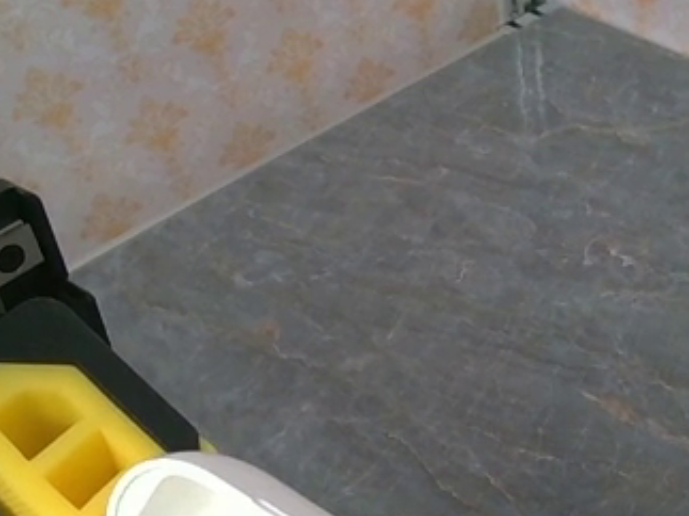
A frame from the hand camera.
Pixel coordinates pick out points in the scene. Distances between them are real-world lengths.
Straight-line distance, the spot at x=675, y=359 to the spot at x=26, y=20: 52.5 cm.
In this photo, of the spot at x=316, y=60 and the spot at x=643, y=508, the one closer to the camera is the spot at x=643, y=508.
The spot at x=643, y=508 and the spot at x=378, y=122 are 42.8 cm apart.
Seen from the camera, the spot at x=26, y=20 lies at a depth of 65.9 cm.
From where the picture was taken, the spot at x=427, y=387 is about 50.8 cm away.
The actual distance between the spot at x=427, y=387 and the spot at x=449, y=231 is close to 14.7 cm.
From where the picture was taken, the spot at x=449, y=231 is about 61.5 cm away.
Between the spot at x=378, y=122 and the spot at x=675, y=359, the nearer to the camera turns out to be the spot at x=675, y=359.
